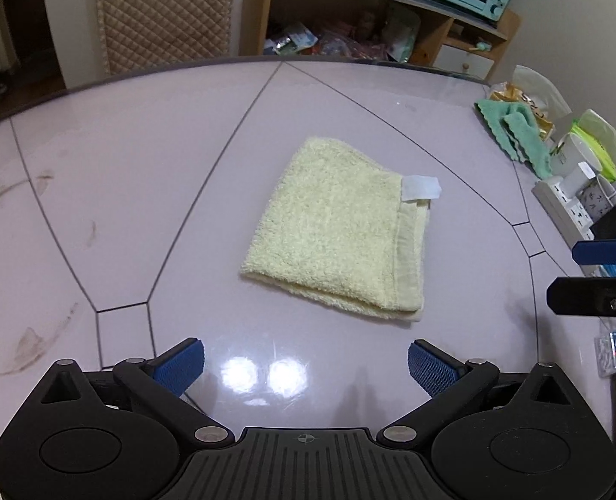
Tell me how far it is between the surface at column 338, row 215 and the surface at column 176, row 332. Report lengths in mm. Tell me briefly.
roughly 153 mm
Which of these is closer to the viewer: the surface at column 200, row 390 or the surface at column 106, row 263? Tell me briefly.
The surface at column 200, row 390, I think.
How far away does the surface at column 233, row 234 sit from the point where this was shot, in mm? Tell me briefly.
It's about 253 mm away.
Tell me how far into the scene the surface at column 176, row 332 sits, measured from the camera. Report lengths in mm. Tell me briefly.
Roughly 207 mm from the viewpoint.
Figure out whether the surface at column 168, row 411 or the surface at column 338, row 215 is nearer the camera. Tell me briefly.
That would be the surface at column 168, row 411.
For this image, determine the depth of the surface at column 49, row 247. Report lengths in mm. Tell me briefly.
Roughly 214 mm from the viewpoint.
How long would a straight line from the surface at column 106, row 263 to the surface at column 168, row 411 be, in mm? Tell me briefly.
About 204 mm, straight-line.
